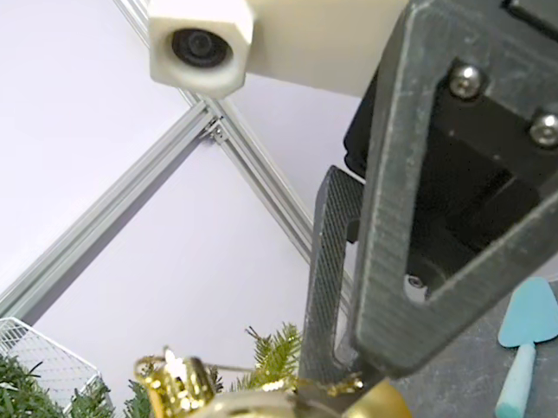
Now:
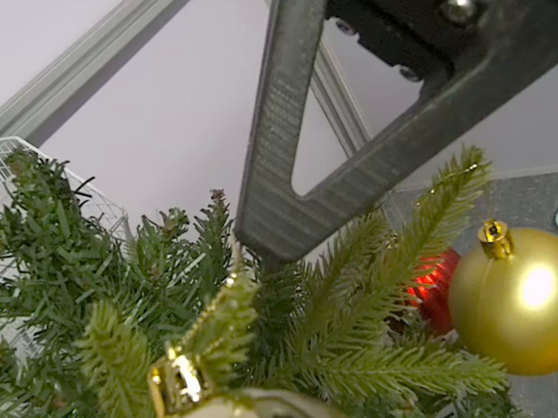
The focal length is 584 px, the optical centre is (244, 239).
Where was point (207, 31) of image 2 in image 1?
[185, 200]
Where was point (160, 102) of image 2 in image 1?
[145, 265]
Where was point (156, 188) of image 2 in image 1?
[145, 339]
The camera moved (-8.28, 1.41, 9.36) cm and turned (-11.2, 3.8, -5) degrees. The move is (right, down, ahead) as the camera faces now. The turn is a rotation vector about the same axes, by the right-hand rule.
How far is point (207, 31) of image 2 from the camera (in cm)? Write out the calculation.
Match in image 1: (185, 200)
Lens distortion: small, but non-square pixels can throw off triangulation
Estimated depth ≈ 71.7 cm
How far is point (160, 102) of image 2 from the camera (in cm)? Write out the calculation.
Match in image 1: (145, 265)
Lens distortion: small, but non-square pixels can throw off triangulation
Estimated depth ≈ 66.7 cm
